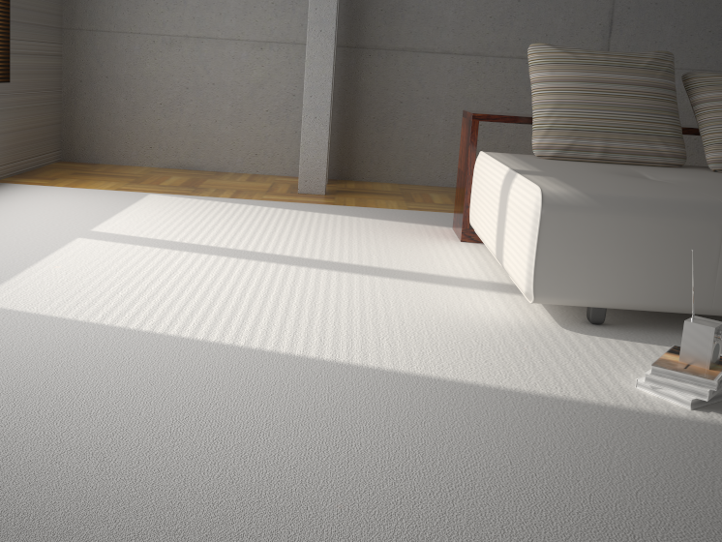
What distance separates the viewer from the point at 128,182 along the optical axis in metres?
6.13

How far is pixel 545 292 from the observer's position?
3.22 m

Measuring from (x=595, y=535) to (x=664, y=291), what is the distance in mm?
1626

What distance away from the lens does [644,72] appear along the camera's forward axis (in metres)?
4.48

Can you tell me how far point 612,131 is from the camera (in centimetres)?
435

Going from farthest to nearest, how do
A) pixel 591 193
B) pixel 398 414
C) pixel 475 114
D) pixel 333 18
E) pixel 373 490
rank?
pixel 333 18
pixel 475 114
pixel 591 193
pixel 398 414
pixel 373 490

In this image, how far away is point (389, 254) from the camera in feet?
14.3

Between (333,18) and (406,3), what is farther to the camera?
(406,3)

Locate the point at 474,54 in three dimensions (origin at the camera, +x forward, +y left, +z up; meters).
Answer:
(6.89, -0.92, 1.76)

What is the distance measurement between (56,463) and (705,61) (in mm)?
6448

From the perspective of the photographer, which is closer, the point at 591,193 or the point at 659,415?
the point at 659,415

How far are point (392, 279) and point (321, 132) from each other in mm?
2513

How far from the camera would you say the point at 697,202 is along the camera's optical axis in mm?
3182

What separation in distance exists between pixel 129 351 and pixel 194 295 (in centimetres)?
70

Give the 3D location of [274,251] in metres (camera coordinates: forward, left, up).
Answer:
(4.22, 0.43, 0.10)

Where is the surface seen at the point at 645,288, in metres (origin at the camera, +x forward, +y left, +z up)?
(3.21, -1.05, -0.06)

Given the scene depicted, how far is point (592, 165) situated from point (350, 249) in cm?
127

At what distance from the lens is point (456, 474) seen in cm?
201

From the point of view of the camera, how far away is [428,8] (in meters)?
6.80

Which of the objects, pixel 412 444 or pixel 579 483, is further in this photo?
pixel 412 444

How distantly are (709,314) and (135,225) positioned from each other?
2.89m

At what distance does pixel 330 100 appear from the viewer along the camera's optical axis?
602cm

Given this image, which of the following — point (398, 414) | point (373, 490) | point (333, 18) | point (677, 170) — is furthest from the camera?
point (333, 18)
